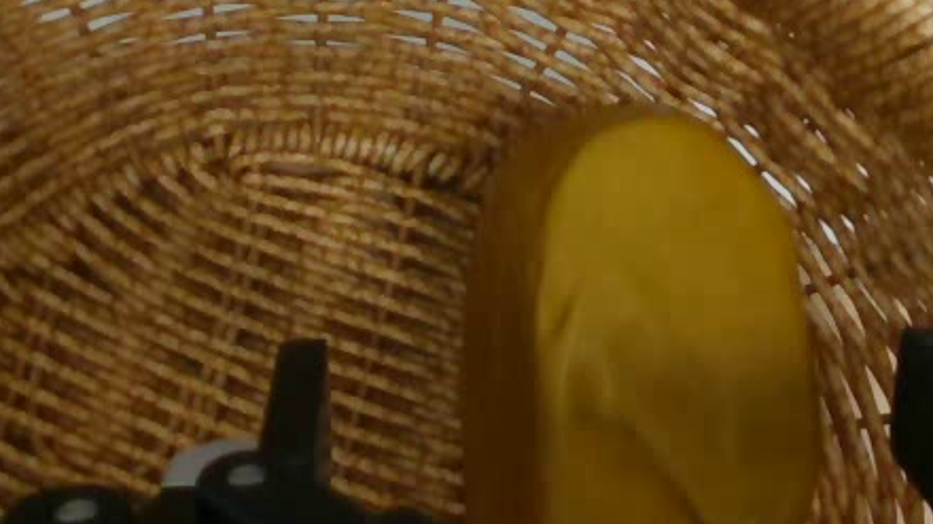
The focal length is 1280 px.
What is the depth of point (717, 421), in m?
0.190
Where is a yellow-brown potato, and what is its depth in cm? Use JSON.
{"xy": [656, 332], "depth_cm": 19.2}
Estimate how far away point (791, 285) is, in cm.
19.8
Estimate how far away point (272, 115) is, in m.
0.248
